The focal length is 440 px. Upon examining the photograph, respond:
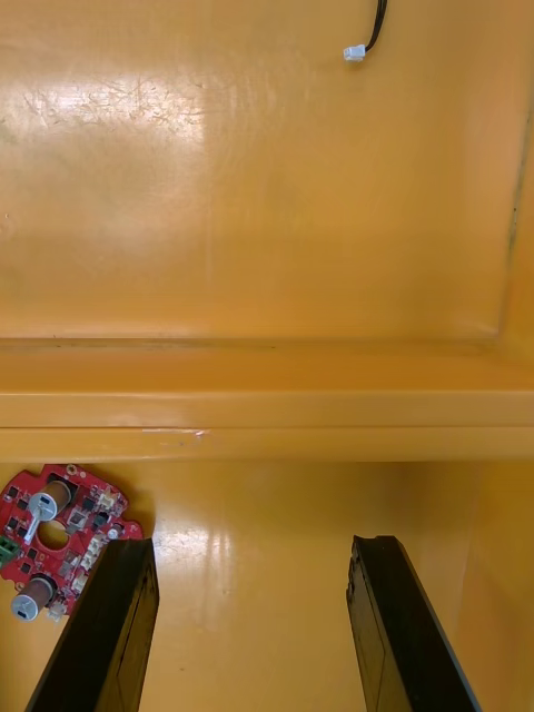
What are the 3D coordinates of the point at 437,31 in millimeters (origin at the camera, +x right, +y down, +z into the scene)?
(81, -141, 194)

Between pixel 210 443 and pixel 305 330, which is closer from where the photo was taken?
pixel 210 443

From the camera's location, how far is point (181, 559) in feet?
0.847

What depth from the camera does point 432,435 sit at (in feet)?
0.563

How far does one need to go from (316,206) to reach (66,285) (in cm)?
13.0

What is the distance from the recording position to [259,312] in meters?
0.224

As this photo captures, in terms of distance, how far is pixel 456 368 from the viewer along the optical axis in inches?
7.59

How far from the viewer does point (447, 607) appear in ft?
0.893

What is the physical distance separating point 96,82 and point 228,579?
274 millimetres

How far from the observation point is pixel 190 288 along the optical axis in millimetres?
220

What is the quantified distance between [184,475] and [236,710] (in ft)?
0.587

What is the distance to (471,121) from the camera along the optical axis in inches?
8.02

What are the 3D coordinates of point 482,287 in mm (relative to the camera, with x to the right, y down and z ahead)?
(116, -30, 224)

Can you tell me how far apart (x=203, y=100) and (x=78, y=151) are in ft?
0.206

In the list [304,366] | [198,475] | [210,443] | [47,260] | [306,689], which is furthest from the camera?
[306,689]

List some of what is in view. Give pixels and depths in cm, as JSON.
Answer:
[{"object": "round red circuit board", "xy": [61, 540], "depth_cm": 24.7}]

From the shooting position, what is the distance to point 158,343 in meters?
0.224

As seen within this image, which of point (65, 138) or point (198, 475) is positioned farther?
point (198, 475)
